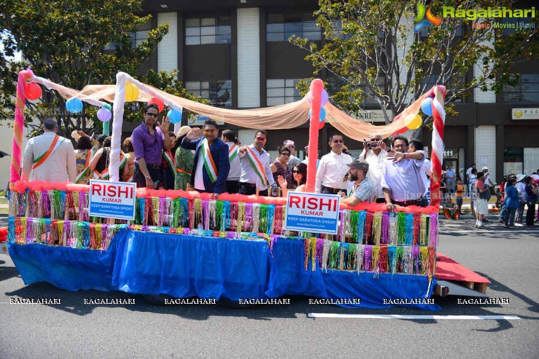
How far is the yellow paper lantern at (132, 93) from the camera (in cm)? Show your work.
Edge pixels: (129, 82), (129, 102)
True size ≈ 24.9 cm
Size in pixels = 102 − 82 = 20 px
Focal length ≈ 460 px
Depth = focal length × true size ÷ size in pixels = 460 × 24.9 ÷ 20 = 572.7 cm
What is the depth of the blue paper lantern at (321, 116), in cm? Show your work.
Edge pixels: (308, 114), (326, 114)
True size ≈ 24.3 cm
Size in pixels = 326 − 308 = 18 px
Depth = focal length × true size ÷ size in pixels = 460 × 24.3 ÷ 18 = 621.0 cm
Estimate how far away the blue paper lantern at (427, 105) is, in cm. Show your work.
Edge pixels: (428, 97), (428, 116)
True size ≈ 22.5 cm
Size in pixels = 116 − 97 = 19 px
Depth = focal length × true size ÷ size in pixels = 460 × 22.5 ÷ 19 = 544.7 cm
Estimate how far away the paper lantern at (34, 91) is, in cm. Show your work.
Edge pixels: (33, 82), (33, 100)
True size ≈ 24.6 cm
Size in pixels = 100 − 82 = 18 px
Depth = focal length × true size ÷ size in pixels = 460 × 24.6 ÷ 18 = 628.7 cm
